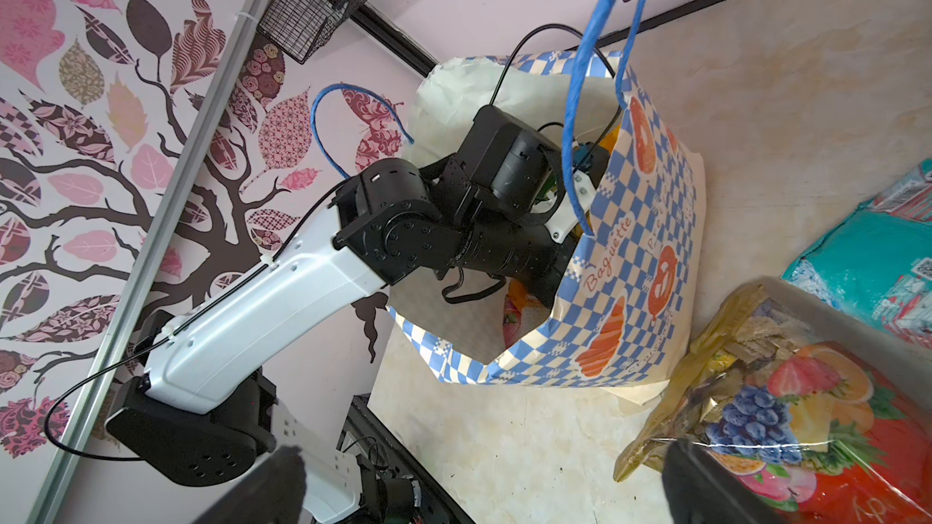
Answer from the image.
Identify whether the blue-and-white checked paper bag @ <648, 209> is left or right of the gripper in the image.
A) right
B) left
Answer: A) right
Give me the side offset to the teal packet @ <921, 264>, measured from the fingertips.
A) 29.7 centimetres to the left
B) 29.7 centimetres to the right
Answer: B) 29.7 centimetres to the right
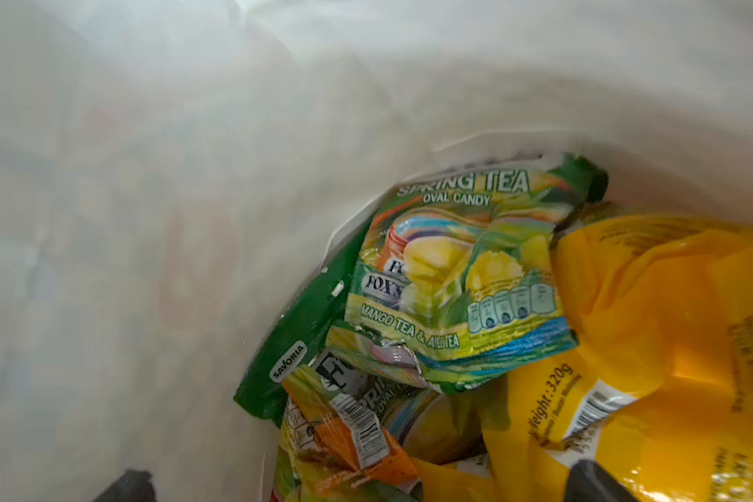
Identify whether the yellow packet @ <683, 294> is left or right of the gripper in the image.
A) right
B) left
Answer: A) right
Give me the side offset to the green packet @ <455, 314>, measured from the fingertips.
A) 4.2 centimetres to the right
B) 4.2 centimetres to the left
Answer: A) 4.2 centimetres to the right
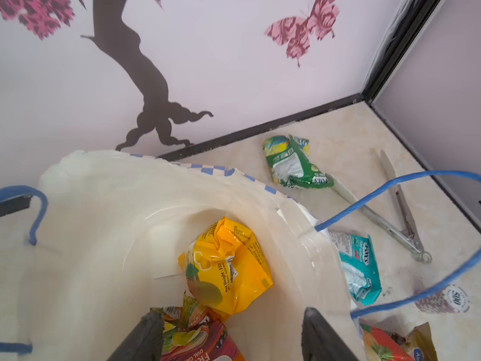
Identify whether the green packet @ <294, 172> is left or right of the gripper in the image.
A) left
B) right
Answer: B) right
